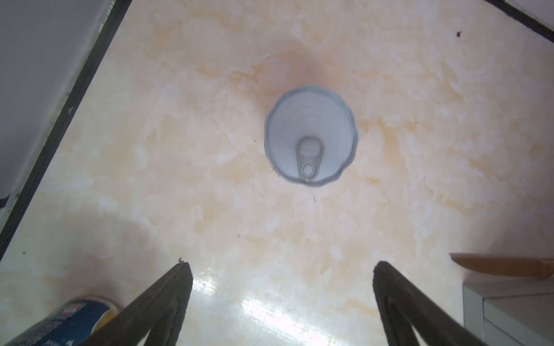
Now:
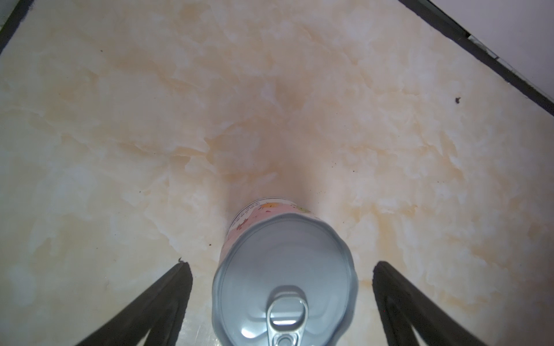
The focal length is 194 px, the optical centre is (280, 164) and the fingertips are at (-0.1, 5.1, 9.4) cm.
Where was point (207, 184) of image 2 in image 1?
[253, 97]
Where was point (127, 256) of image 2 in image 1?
[201, 144]
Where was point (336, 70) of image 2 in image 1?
[350, 12]
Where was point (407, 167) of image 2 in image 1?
[410, 90]
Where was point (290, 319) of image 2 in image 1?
[312, 154]
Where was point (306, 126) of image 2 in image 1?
[325, 57]
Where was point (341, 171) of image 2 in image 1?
[353, 92]
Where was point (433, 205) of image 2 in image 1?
[433, 122]
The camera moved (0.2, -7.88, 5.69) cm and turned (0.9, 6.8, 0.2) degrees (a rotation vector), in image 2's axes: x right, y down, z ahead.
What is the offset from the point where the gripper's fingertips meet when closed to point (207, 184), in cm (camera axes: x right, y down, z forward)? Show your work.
Same point in image 1: (253, 97)
Lens distortion: small, but non-square pixels can throw off triangulation
Depth ≈ 15.1 cm
Right of the camera = (x - centre x) * depth / focal length = (207 - 280) * 15.1 / 194 = -5.7 cm
Down from the camera = (y - centre y) * depth / focal length = (184 - 164) * 15.1 / 194 = 1.6 cm
From the fingertips = (right, down, depth) - fingertips = (-5.7, 1.6, 15.1) - (-0.1, 5.1, 9.4) = (-5.6, -3.5, 5.7) cm
Is that point where the fingertips would close? no
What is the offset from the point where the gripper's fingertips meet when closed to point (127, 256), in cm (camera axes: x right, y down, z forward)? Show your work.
Same point in image 1: (201, 144)
Lens distortion: small
With the camera's turn undone = (201, 144) rotated by (-0.9, -6.8, -0.2) degrees = (173, 146)
Disparity in y = 146 - 256 = -110 px
Pixels from centre = 146 - 164 = -18 px
Depth = (focal length * move down - pixels from centre * move ahead) / disparity = (194 * (-7.88) - (-18) * 5.69) / (-110) = (-1528.72 - (-102.42)) / (-110) = -1426.3 / (-110) = 13.0 cm
Right of the camera ≈ -10.3 cm
Down from the camera ≈ 5.8 cm
From the fingertips = (right, down, depth) - fingertips = (-10.3, 5.8, 13.0) - (-0.1, 5.1, 9.4) = (-10.2, 0.7, 3.6) cm
Is that point where the fingertips would close? no
